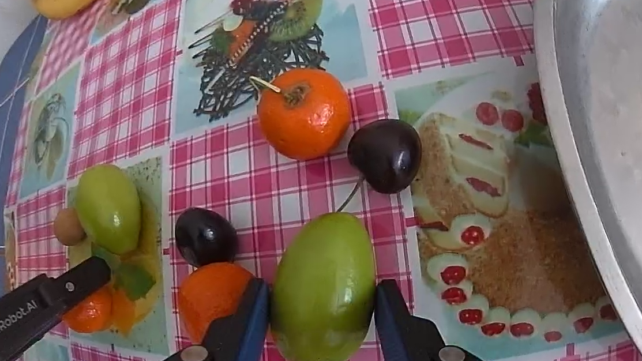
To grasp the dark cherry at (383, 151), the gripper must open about 1.0 inches.
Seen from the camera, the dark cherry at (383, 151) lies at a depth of 4.9 inches.
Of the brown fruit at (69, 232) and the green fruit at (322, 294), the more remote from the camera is the brown fruit.
